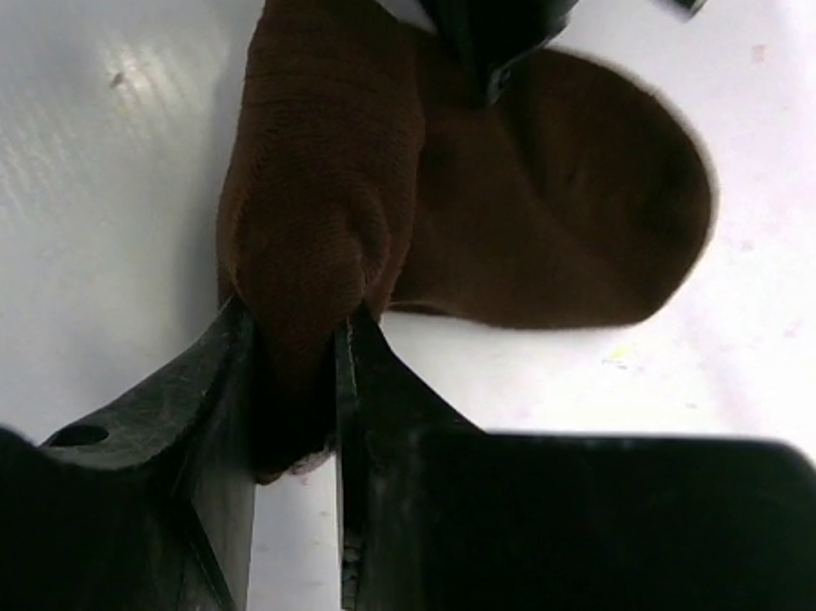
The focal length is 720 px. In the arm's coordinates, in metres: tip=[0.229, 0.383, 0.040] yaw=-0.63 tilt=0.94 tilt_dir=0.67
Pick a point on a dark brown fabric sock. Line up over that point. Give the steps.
Dark brown fabric sock: at (547, 210)
Spot straight below the gripper: (263, 293)
Gap right in the picture ≈ 0.075 m
Gap up in the picture ≈ 0.020 m
Picture right, in the arm's axes = (cos(yaw), sin(yaw)) = (cos(-0.63), sin(-0.63)) = (0.808, -0.589)
Picture up, in the arm's axes = (-sin(yaw), cos(yaw)) = (0.589, 0.808)
Move = gap right × picture right + gap up × picture up = 0.075 × (0.808, -0.589) + 0.020 × (0.589, 0.808) = (0.072, -0.028) m
Target = tip + move = (0.229, 0.383) + (0.072, -0.028) = (0.301, 0.355) m
Length of the move = √(0.072² + (-0.028)²) = 0.077 m
Lined up to begin with (within 0.02 m)? 0.077 ≥ 0.02, so no
